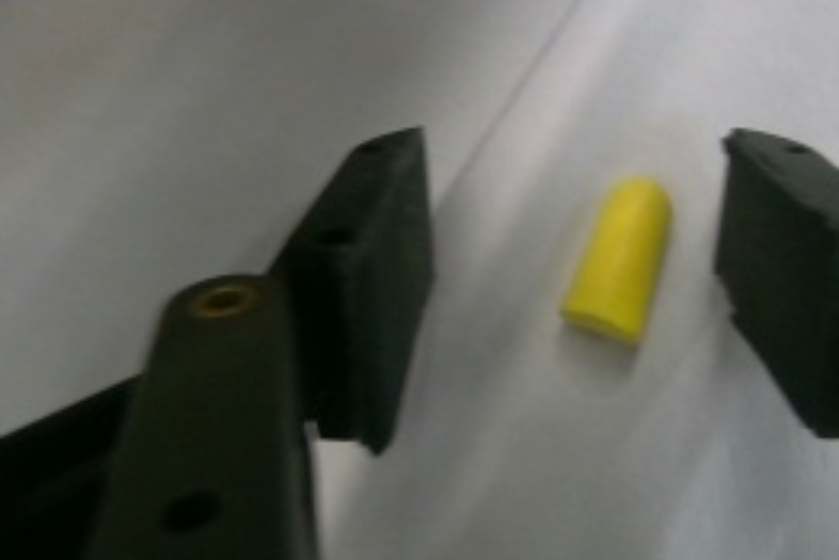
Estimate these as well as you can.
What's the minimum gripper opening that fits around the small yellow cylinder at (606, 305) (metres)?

0.011

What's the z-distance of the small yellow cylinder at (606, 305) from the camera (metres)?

0.097

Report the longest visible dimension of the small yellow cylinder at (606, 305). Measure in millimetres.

24

